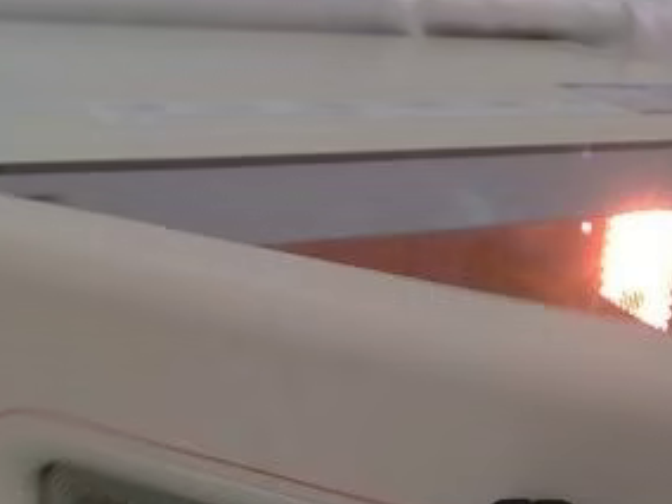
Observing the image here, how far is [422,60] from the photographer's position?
48.4cm

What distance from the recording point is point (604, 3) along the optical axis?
640mm

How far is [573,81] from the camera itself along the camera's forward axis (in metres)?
0.450

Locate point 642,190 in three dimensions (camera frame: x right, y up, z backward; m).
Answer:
(0.118, 0.024, -0.350)

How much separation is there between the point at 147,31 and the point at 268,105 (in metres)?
0.195

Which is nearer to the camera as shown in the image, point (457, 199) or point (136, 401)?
point (136, 401)

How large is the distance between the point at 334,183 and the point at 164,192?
2.01 inches

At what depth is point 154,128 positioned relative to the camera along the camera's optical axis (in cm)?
29.4

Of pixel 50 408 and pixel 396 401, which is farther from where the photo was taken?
pixel 50 408

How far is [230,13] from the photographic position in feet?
1.766

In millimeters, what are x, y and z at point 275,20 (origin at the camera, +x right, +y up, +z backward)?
(-34, 135, -550)

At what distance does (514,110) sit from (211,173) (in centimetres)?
14.8

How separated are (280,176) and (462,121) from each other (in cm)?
9.1

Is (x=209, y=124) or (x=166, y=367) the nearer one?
(x=166, y=367)

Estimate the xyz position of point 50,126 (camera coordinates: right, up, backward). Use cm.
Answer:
(-8.2, 3.7, -28.8)

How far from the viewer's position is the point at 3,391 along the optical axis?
0.670 ft

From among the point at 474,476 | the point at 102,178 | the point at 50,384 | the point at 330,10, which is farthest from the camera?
the point at 330,10

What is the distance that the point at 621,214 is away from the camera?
0.352m

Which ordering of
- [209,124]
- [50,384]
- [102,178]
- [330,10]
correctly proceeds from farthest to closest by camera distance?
1. [330,10]
2. [209,124]
3. [102,178]
4. [50,384]

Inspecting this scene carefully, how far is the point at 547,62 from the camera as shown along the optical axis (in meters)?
0.514

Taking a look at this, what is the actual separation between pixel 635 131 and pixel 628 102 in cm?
6.5

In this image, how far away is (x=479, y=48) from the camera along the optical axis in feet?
1.803

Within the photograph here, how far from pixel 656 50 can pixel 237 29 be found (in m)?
0.318
